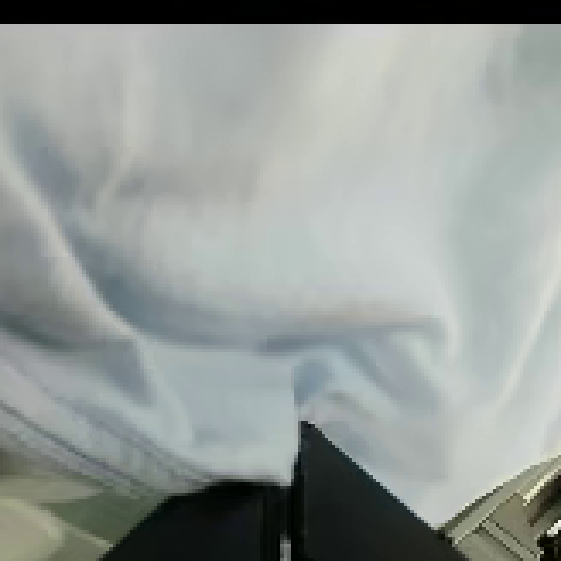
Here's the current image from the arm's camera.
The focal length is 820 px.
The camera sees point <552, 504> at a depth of 58.9cm.
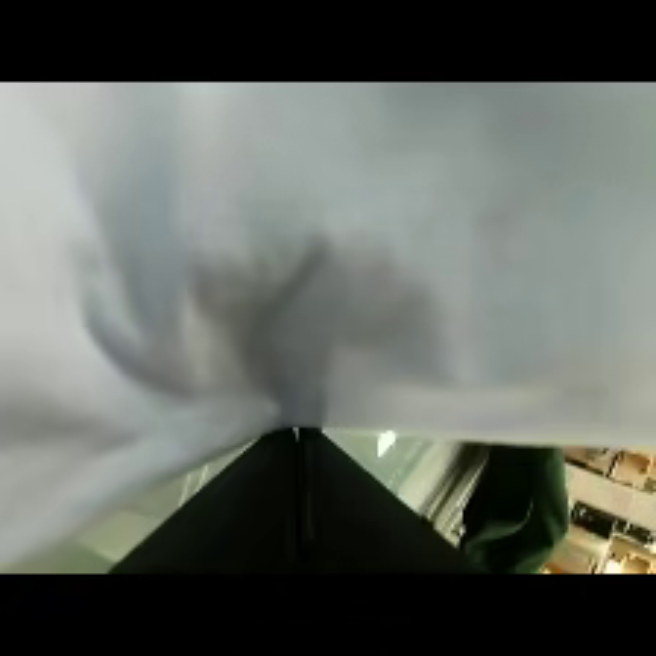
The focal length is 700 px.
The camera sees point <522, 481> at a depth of 49.3cm.
